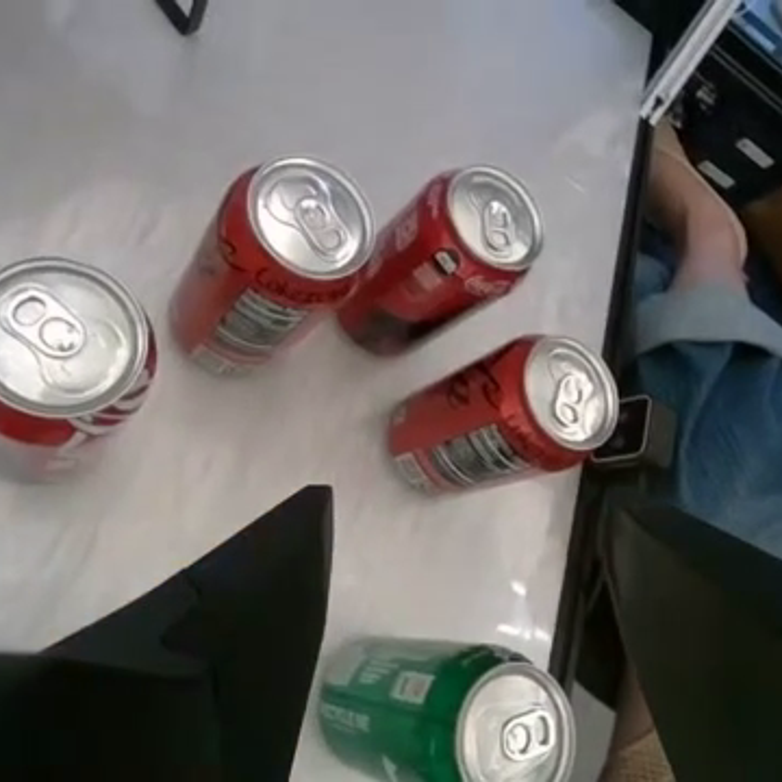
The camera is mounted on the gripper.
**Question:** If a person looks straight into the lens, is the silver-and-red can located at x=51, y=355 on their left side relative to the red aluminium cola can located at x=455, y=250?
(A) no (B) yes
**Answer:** (A) no

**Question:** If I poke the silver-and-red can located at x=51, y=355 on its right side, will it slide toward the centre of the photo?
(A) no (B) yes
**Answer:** (A) no

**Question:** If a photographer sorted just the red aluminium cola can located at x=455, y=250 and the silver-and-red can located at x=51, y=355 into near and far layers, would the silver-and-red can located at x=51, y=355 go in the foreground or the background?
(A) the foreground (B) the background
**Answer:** (A) the foreground

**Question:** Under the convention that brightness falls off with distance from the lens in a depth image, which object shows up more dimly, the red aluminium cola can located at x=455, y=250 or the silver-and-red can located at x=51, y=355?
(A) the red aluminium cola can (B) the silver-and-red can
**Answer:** (A) the red aluminium cola can

